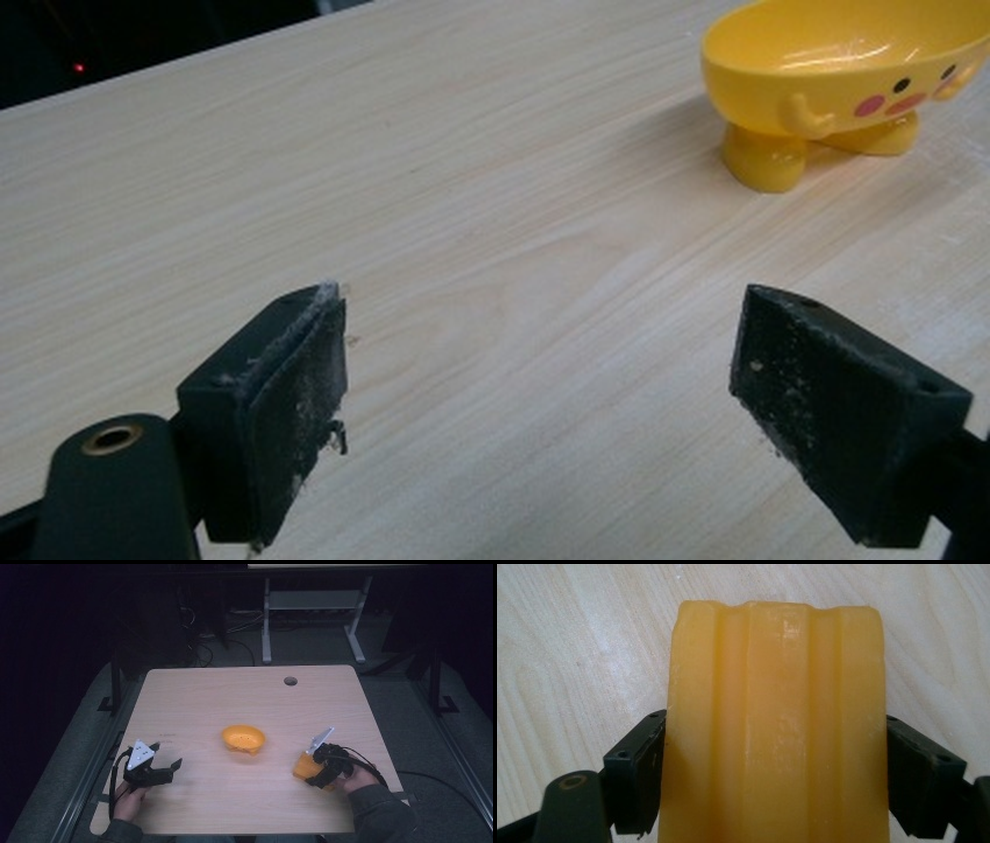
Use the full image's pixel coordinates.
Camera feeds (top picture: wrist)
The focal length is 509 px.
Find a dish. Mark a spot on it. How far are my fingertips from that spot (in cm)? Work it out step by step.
Where the fingertips would meet: at (537, 313), depth: about 11.4 cm
Dish: at (848, 81), depth: about 18.3 cm
Ahead = object depth - fingertip depth = 18.3 - 11.4 = 6.9 cm
Right of the fingertips: about 11.9 cm
Down from the fingertips: about -8.0 cm
Distance = sqrt(ahead^2 + right^2 + down^2) = sqrt(6.9^2 + 11.9^2 + (-8.0)^2) = 15.9 cm
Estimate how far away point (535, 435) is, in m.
0.16
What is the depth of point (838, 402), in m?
0.07
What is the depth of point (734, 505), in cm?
14.4
